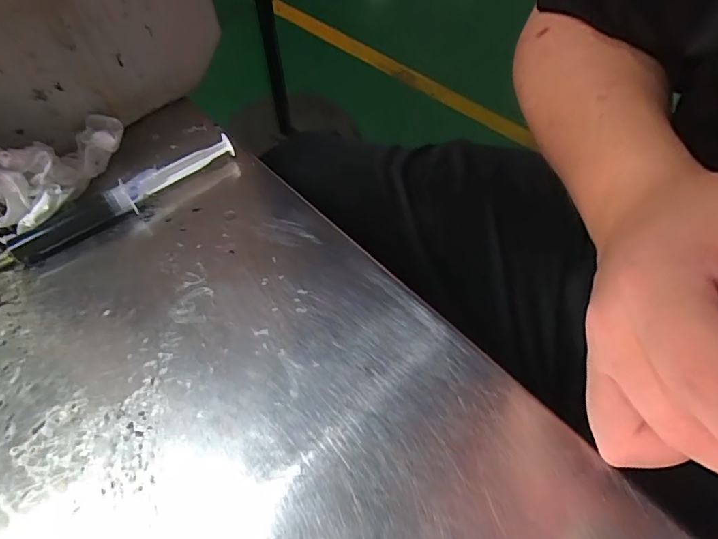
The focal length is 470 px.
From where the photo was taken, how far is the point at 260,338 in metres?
0.250

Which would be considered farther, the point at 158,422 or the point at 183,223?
the point at 183,223

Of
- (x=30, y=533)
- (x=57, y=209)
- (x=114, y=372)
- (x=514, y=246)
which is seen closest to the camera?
(x=30, y=533)

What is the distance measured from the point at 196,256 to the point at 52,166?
0.110 m

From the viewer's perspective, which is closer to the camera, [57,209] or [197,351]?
[197,351]

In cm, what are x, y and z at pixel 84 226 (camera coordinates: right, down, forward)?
(-17.4, -2.7, 28.5)

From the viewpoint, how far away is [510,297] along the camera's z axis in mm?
379

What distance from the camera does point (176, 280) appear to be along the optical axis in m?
0.270

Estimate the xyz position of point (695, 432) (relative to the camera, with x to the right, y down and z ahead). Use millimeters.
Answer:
(103, 50, 154)

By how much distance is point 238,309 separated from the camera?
259mm

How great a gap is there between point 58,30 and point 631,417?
1.166ft

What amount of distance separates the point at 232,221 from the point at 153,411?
4.84 inches

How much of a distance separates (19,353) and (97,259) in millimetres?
68

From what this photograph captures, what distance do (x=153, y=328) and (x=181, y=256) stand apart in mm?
48

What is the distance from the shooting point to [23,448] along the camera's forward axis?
0.722 feet

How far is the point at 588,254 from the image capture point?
1.225 feet

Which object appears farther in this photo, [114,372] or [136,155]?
[136,155]

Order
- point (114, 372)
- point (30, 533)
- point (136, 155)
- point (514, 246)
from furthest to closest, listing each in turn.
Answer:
point (514, 246) → point (136, 155) → point (114, 372) → point (30, 533)

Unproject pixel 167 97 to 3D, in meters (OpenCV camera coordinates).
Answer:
(-0.152, -0.136, 0.360)

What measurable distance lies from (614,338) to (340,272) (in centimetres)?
14.1

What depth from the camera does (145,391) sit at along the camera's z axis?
235 millimetres

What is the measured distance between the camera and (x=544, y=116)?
301mm

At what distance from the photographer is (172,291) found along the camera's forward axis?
265 mm
